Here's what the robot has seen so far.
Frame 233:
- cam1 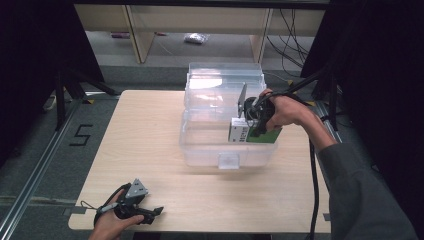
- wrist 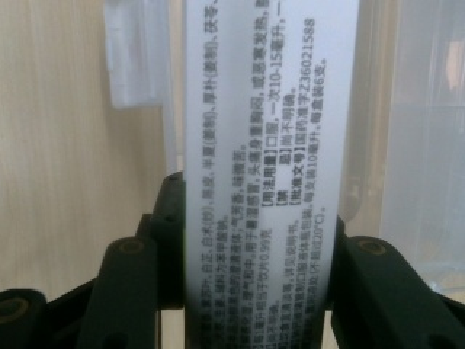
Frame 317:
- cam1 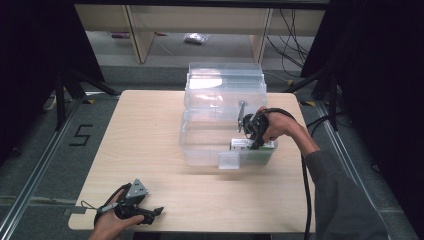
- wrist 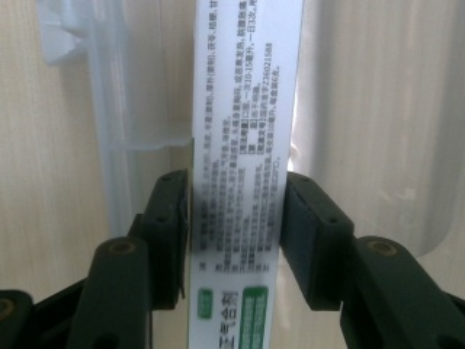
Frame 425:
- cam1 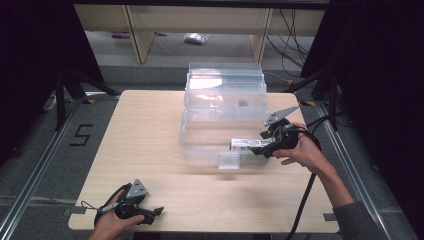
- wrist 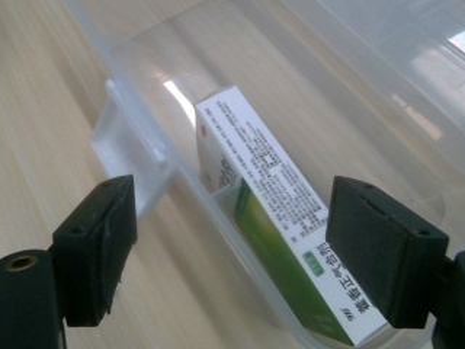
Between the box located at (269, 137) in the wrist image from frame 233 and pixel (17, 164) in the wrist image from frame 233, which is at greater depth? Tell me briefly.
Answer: Pixel (17, 164) in the wrist image from frame 233, I'd say.
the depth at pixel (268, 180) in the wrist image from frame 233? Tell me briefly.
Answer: Close to 2.5 inches.
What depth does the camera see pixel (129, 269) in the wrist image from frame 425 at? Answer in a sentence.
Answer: It's 9.2 inches away.
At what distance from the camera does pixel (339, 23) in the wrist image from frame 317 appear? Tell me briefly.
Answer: 7.0 inches, roughly.
